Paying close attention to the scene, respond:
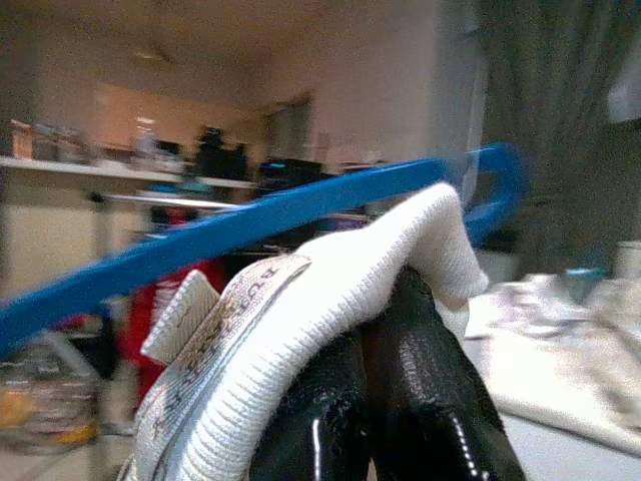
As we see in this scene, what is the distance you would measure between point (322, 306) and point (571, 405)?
0.491 meters

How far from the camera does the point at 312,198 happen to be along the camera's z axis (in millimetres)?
85

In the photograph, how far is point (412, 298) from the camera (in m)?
0.073

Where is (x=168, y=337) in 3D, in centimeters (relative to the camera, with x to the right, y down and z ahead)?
(-3.1, 2.1, 8.1)

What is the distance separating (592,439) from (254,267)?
459mm

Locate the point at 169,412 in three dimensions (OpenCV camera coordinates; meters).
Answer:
(-0.026, 0.031, 0.069)

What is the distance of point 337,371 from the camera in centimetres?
6.0

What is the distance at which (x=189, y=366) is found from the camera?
74 mm

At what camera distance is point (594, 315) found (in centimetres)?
58.0

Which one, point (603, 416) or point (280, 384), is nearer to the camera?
point (280, 384)

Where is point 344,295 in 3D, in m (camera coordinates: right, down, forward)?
(0.004, 0.009, 0.062)

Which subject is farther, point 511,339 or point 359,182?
point 511,339

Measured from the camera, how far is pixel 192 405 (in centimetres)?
6.3

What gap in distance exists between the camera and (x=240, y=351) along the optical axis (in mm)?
62

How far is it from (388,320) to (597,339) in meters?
0.625

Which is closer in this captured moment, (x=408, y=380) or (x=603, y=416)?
(x=408, y=380)

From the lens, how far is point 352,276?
2.55 inches

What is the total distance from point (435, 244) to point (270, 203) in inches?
1.35

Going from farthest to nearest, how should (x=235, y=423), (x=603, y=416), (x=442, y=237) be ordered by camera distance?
(x=603, y=416)
(x=442, y=237)
(x=235, y=423)

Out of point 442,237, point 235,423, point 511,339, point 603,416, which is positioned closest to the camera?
point 235,423

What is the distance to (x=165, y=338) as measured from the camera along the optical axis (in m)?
0.080
